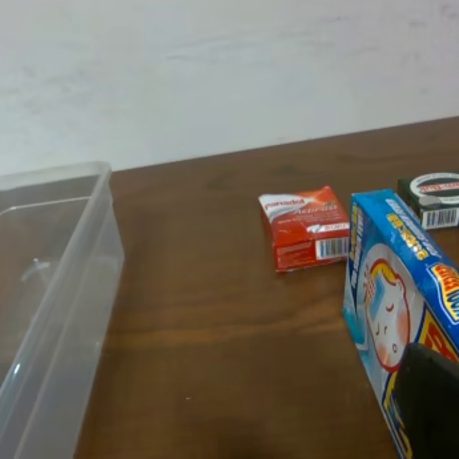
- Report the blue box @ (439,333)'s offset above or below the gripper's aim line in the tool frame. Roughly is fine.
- 0.05 m down
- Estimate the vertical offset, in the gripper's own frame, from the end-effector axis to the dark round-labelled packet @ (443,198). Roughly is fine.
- 0.07 m down
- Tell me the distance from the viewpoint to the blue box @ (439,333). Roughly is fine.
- 0.18 m
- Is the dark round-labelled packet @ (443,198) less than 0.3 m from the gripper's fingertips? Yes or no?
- no
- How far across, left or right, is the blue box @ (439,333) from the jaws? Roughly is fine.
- 0.11 m to the right
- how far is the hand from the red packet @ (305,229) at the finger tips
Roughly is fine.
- 0.29 m
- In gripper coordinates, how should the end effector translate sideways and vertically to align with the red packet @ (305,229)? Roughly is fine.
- 0.10 m to the right, 0.09 m down
